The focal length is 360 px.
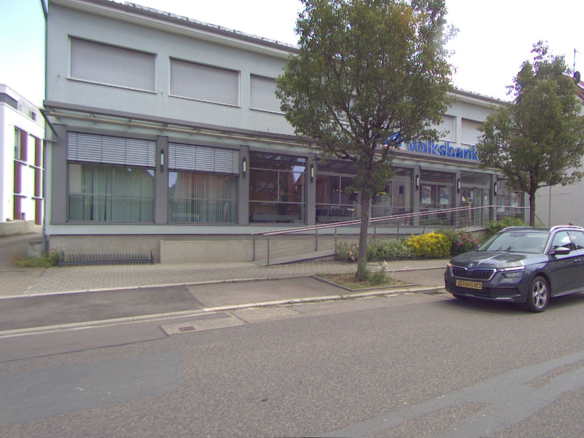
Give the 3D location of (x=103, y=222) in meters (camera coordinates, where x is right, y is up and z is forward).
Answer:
(-6.12, -0.10, 12.03)

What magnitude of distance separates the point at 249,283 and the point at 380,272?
136 inches

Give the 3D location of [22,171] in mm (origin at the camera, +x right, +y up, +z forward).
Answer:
(-24955, 4189, 34748)

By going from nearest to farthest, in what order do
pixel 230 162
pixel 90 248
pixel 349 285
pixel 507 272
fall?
1. pixel 507 272
2. pixel 349 285
3. pixel 90 248
4. pixel 230 162

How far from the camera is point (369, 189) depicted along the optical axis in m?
9.83

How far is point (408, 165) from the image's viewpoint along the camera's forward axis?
17.5 metres

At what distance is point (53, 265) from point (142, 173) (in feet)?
13.2

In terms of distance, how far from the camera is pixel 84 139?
38.7 ft

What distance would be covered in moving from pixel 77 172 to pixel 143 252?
3.25m

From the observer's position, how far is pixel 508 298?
7.28 m

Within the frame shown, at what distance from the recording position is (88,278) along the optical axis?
29.4ft

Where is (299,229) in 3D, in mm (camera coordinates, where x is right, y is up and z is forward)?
(342, -437, 14956)

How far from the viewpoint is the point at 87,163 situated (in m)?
12.3

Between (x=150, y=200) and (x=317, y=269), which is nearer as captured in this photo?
(x=317, y=269)

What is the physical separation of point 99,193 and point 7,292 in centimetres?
534

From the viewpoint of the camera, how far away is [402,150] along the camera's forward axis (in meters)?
14.3

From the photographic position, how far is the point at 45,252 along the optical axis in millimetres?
11472

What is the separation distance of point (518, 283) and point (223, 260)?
9180 mm

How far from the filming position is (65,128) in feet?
37.8

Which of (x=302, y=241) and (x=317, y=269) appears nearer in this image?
(x=317, y=269)

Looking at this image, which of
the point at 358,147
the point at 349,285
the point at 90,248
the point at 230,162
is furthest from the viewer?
the point at 230,162

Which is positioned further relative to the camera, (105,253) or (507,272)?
(105,253)

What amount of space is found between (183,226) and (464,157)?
12.4m
